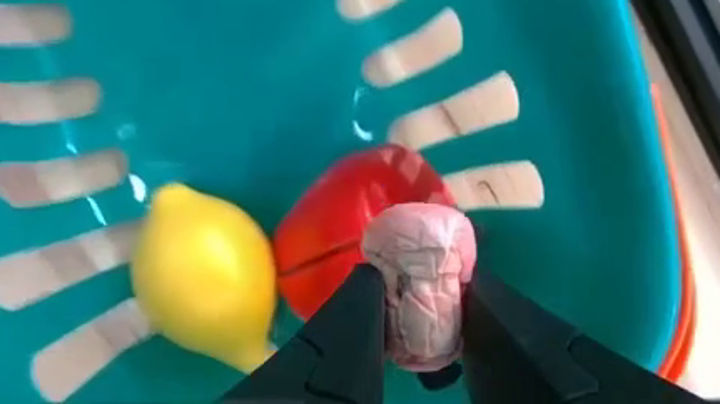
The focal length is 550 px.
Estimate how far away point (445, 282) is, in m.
0.095
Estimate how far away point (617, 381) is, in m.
0.062
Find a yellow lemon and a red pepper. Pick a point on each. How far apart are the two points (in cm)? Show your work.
Yellow lemon: at (204, 272), depth ≈ 16.2 cm
Red pepper: at (381, 177), depth ≈ 16.8 cm
Gap in the image plane ≈ 6.0 cm
Depth gap = 16.8 − 16.2 = 0.6 cm
Distance = √(gap in the image plane² + depth gap²) = √(6.0² + 0.6²) = 6.0 cm
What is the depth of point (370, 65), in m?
0.205
